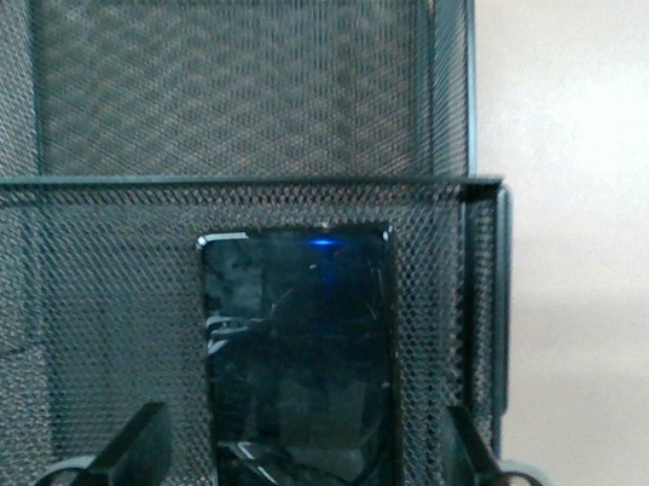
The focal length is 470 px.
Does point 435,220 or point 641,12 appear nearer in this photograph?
point 435,220

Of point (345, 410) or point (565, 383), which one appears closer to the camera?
point (345, 410)

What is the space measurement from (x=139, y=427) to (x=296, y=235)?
77 millimetres

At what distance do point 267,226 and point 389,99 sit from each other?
6.54 inches

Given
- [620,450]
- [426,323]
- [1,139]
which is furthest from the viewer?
[620,450]

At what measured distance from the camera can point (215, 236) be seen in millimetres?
166

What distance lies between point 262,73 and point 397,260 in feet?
0.596

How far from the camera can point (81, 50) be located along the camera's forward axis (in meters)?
0.295

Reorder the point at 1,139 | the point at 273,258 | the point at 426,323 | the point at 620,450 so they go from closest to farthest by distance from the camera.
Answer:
the point at 273,258, the point at 426,323, the point at 1,139, the point at 620,450

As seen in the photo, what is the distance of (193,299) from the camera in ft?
0.969

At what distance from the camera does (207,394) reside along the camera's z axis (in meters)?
0.170

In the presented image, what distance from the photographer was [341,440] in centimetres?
16.9

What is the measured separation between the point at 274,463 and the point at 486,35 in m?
0.275

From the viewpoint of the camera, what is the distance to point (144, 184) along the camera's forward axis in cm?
15.3

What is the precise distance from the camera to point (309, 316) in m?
0.167

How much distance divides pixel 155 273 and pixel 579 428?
0.300 m

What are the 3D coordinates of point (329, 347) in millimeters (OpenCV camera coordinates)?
(2, 37, 167)

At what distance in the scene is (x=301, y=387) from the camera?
168mm

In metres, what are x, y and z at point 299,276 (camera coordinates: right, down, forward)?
(-0.009, 0.012, 0.166)

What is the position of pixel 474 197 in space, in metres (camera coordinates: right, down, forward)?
(0.053, -0.016, 0.164)

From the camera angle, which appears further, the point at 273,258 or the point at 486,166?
the point at 486,166

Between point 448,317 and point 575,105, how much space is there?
0.199 m

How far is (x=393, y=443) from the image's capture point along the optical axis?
16.9 cm
